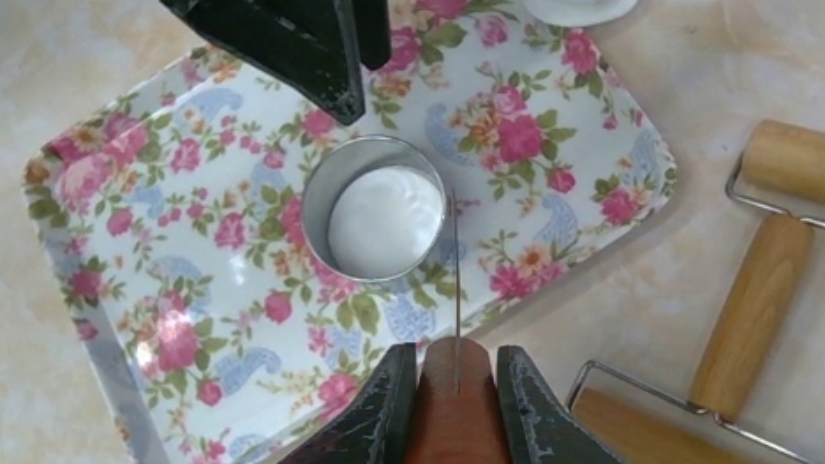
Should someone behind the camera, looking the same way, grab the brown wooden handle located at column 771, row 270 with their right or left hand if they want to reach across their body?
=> Left.
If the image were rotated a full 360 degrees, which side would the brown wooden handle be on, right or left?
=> Right.
